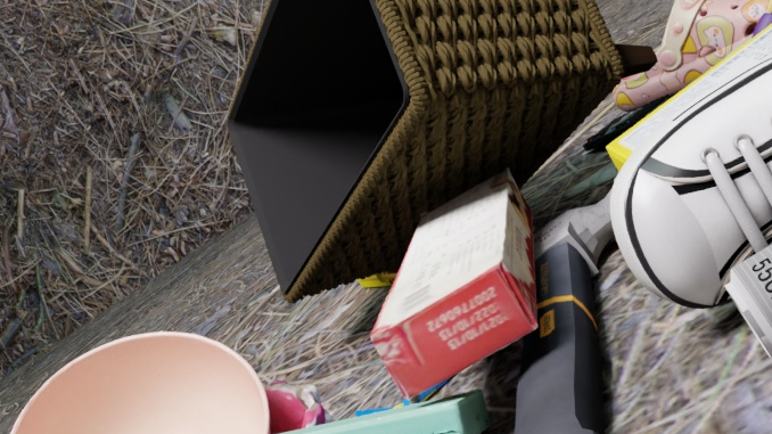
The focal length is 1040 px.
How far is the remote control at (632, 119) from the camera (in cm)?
89.2
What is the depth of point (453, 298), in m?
0.58
